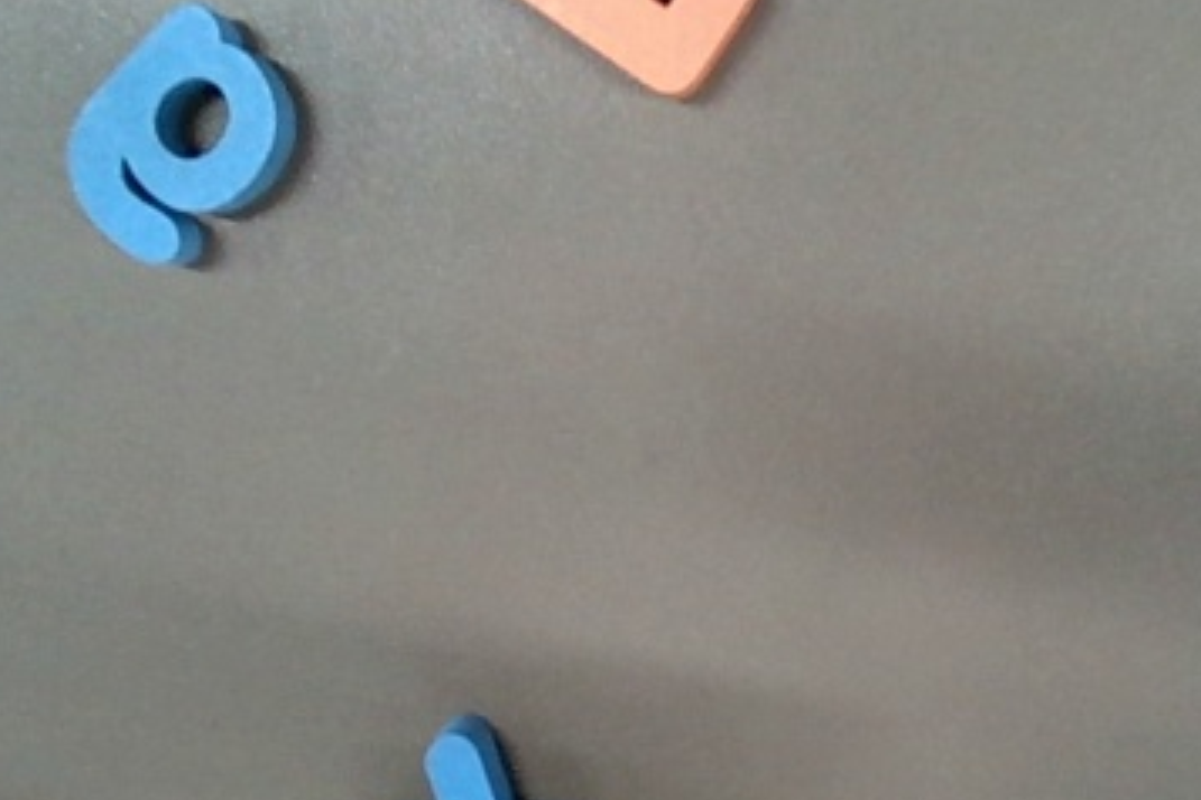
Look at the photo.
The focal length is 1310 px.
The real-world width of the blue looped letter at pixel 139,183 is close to 3 centimeters.
